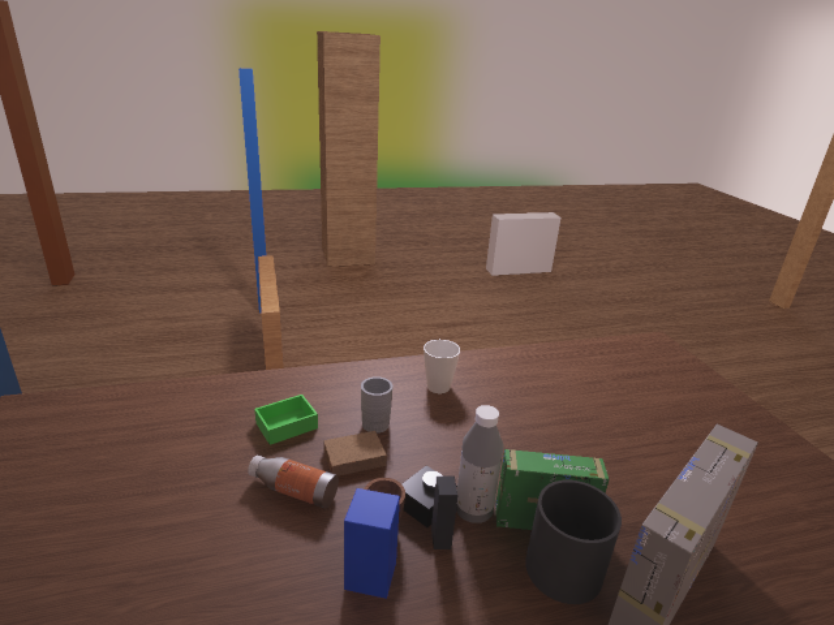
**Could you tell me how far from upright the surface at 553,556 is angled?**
about 0 deg

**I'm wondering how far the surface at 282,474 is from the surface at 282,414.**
about 0.191 m

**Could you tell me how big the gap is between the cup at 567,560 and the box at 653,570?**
about 0.031 m

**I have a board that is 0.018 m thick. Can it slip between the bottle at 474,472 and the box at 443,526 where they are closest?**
yes

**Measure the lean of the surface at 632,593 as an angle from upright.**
about 0 deg

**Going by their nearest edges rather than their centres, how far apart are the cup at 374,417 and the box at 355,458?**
about 0.018 m

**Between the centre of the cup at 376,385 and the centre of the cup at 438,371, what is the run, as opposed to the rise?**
about 0.166 m

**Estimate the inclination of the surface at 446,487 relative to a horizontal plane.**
about 1 deg

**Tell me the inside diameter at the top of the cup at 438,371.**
about 0.065 m

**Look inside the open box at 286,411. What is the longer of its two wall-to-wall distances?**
about 0.079 m

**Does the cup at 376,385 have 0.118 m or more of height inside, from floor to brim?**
no

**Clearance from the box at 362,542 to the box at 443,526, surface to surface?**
about 0.054 m

